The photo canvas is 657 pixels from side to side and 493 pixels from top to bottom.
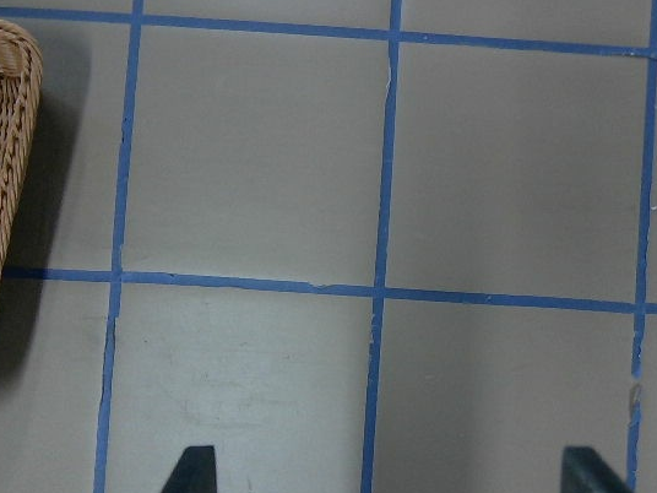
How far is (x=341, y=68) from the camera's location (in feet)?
1.74

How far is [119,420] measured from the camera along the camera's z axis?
0.52 m

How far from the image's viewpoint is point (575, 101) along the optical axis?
525mm

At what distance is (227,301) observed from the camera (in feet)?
1.71

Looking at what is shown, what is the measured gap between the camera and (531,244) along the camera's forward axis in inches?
20.45

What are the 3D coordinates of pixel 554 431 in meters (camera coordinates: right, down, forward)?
(0.206, 0.168, 0.511)

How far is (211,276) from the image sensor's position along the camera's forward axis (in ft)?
1.71

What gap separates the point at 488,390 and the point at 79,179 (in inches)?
16.58

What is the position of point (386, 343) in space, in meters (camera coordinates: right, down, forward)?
(0.053, 0.089, 0.516)

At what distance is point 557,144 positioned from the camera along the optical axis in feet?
1.72

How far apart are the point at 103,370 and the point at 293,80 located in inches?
12.49

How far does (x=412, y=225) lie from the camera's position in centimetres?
52.2

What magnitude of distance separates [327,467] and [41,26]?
1.590 feet

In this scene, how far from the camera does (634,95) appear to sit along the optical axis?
1.723 feet

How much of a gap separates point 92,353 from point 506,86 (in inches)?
17.80

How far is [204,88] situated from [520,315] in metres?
0.36

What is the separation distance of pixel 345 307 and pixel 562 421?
223mm

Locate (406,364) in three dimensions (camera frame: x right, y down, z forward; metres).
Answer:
(0.071, 0.108, 0.515)
